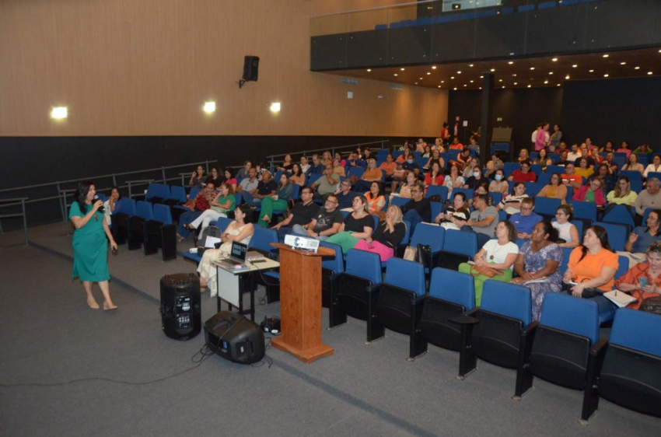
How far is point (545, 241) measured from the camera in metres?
4.90

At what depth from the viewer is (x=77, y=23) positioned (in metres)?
10.5

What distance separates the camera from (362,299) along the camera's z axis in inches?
189

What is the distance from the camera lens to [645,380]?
3221 millimetres

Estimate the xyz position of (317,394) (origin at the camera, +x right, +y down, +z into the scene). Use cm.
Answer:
(-10, 135, 390)

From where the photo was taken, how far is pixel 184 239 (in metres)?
8.79

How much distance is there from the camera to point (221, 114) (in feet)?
43.9

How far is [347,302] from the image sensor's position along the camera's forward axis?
4977mm

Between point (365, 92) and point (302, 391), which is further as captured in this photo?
point (365, 92)

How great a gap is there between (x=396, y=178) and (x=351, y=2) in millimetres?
8448

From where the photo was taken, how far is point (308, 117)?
15844 mm

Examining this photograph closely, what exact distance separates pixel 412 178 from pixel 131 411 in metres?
6.39

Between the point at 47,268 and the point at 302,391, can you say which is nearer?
the point at 302,391

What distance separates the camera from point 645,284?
4277 millimetres

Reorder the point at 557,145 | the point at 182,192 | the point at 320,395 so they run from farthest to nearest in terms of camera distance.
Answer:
the point at 557,145 → the point at 182,192 → the point at 320,395

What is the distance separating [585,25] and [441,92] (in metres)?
10.8

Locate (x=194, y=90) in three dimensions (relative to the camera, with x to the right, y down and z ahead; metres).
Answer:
(-3.37, -3.18, 12.66)

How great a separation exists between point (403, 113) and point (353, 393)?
16731 mm

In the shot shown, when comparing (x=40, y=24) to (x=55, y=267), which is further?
(x=40, y=24)

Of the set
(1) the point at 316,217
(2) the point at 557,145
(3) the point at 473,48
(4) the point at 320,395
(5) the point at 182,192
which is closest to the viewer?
(4) the point at 320,395

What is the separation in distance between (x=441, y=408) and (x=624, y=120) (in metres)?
15.9

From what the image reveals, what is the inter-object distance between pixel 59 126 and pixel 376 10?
869cm

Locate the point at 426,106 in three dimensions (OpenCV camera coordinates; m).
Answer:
(3.90, -4.54, 20.72)
